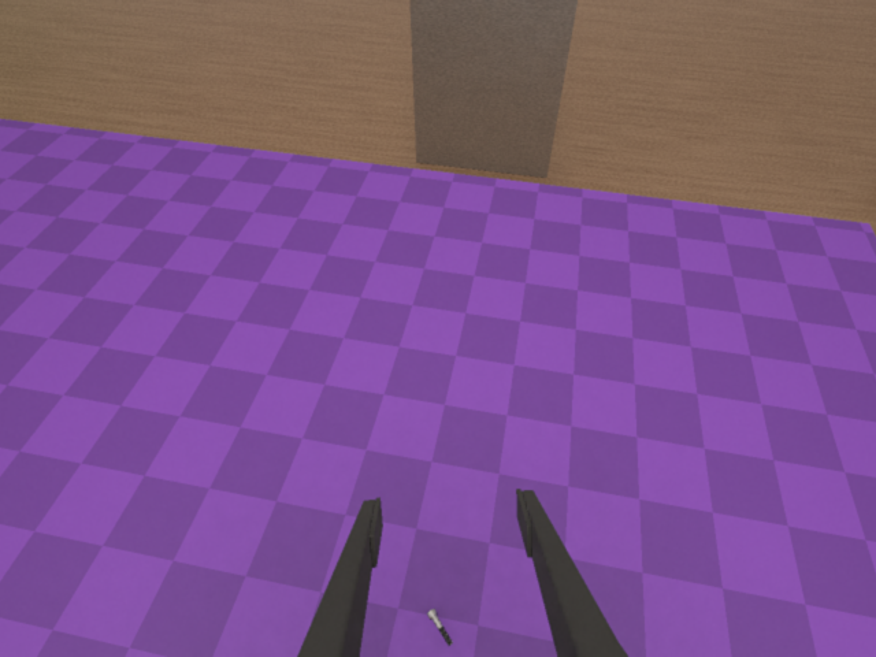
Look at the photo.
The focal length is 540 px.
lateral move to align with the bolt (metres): 0.002 left
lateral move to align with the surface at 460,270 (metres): 0.018 right
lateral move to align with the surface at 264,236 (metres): 0.143 left
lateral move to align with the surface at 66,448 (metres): 0.221 left
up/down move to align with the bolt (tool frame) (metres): 0.119 down
